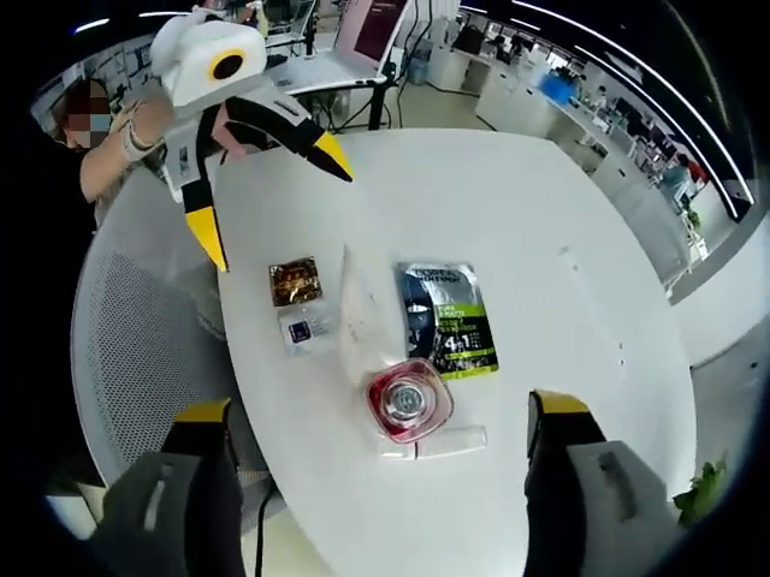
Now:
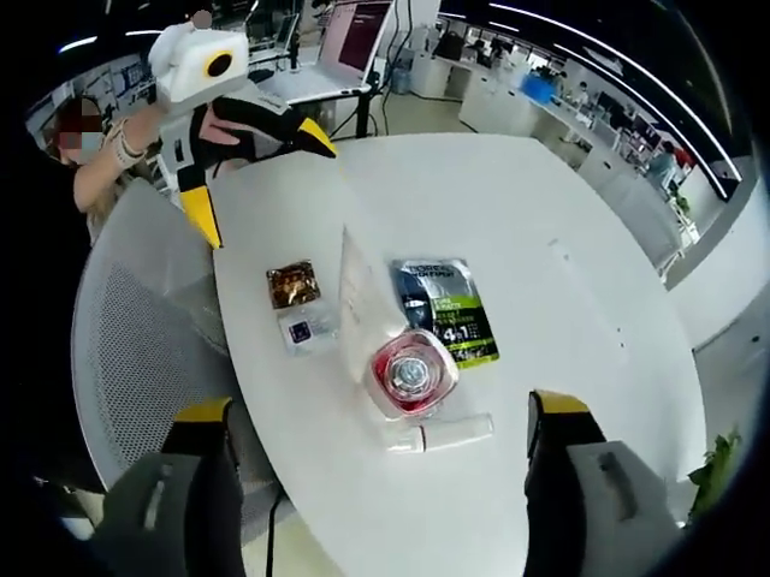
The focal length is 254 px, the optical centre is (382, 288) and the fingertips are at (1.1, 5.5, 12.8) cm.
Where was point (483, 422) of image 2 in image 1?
[476, 434]
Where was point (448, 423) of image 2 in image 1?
[442, 433]
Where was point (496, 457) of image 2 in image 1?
[491, 465]
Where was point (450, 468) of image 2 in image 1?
[445, 475]
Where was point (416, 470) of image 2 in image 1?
[411, 475]
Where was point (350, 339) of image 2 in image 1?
[349, 353]
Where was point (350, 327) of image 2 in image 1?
[349, 343]
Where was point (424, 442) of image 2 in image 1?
[416, 451]
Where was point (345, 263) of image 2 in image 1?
[346, 282]
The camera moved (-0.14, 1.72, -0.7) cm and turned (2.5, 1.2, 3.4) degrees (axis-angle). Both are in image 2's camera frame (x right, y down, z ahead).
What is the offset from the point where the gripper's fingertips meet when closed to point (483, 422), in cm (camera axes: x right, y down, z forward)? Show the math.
Same point in image 1: (476, 434)
Lens distortion: too large to triangulate
Depth by eye ≈ 22.7 cm
Right of the camera ≈ 10.6 cm
Down from the camera ≈ 14.3 cm
From the fingertips = (right, down, depth) - fingertips = (10.6, 14.3, 22.7) - (1.1, 5.5, 12.8) = (9.5, 8.8, 9.9) cm
Would closing now pinch that exact spot? no
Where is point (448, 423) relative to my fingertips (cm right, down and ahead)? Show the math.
Same point in image 1: (442, 433)
Lens distortion: too large to triangulate
Depth by eye ≈ 22.9 cm
Right of the camera ≈ 6.7 cm
Down from the camera ≈ 14.0 cm
From the fingertips = (right, down, depth) - fingertips = (6.7, 14.0, 22.9) - (1.1, 5.5, 12.8) = (5.6, 8.5, 10.1) cm
Would closing now pinch that exact spot? no
